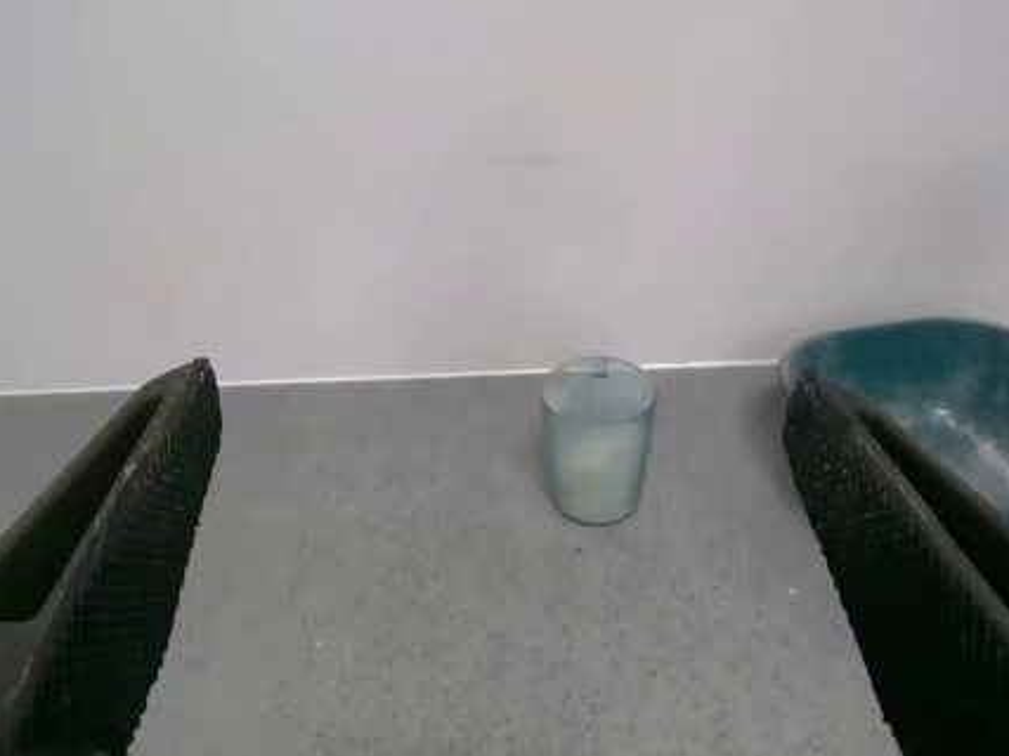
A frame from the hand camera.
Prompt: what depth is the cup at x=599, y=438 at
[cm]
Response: 53.6 cm

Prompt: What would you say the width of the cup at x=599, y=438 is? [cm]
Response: 7.4 cm

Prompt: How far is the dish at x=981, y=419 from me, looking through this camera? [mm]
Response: 607 mm

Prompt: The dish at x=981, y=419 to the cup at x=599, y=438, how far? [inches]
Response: 13.1 in

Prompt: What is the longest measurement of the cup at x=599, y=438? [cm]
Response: 13.0 cm

